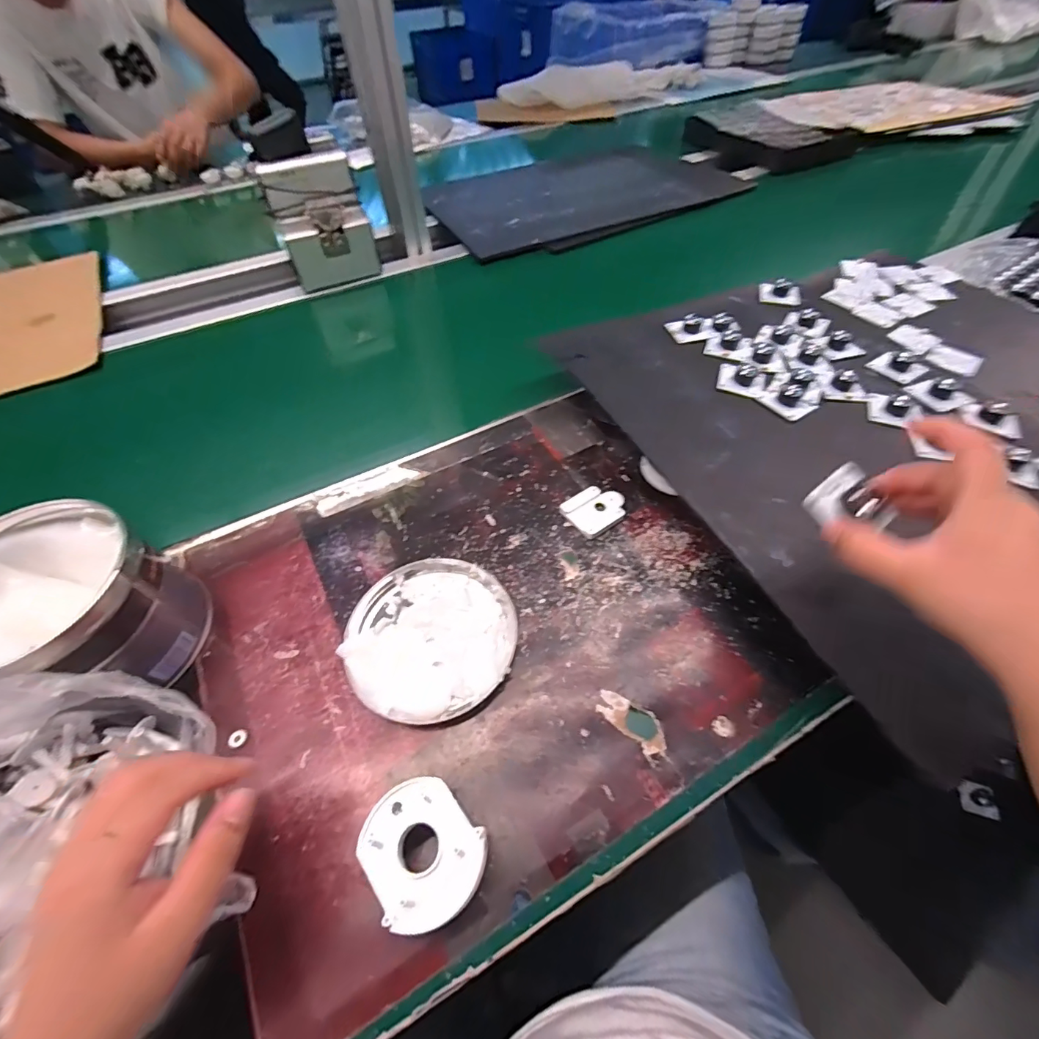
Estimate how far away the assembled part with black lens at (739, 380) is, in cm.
46.1
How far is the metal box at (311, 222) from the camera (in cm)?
68.3
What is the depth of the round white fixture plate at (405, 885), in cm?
27.4
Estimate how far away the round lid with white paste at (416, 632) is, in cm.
36.3
